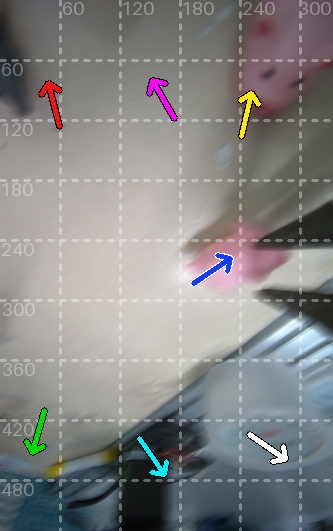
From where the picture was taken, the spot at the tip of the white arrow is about 0.171 metres away.
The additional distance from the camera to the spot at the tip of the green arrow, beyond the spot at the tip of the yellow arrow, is 0.191 metres.
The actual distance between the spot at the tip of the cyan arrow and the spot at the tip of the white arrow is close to 0.163 metres.
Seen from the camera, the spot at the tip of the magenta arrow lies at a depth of 0.088 metres.
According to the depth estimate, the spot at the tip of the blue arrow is 0.101 metres from the camera.
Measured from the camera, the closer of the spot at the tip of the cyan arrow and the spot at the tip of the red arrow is the spot at the tip of the red arrow.
